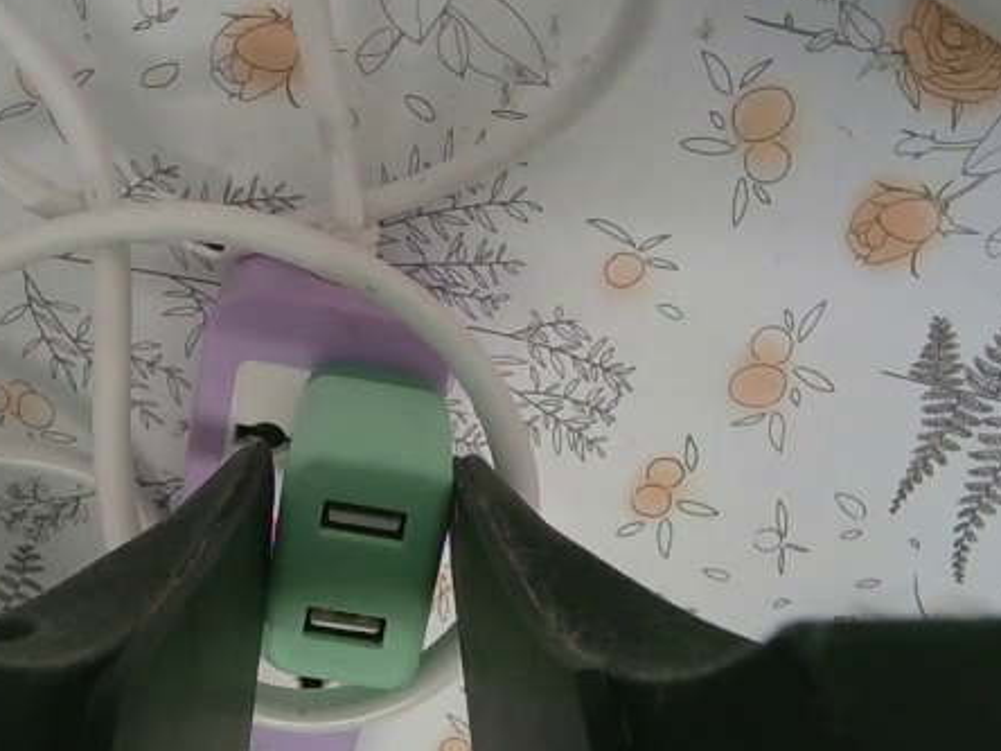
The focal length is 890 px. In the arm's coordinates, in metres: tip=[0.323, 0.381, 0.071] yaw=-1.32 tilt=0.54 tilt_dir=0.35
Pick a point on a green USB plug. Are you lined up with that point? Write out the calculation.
Green USB plug: pixel (361, 553)
Spot straight below the gripper: (359, 471)
Offset right in the image: about 0.002 m
Offset up in the image: about -0.004 m
Image right, in the arm's axes = (cos(yaw), sin(yaw)) = (cos(-1.32), sin(-1.32)) = (0.248, -0.969)
Image up, in the arm's axes = (-sin(yaw), cos(yaw)) = (0.969, 0.248)
Move = offset right * image right + offset up * image up = 0.002 * (0.248, -0.969) + (-0.004) * (0.969, 0.248) = (-0.003, -0.003) m
New position = tip + move = (0.323, 0.381) + (-0.003, -0.003) = (0.320, 0.378) m
Length of the move = sqrt((-0.003)^2 + (-0.003)^2) = 0.004 m
Lined up (within 0.02 m)? 0.004 < 0.02, so yes
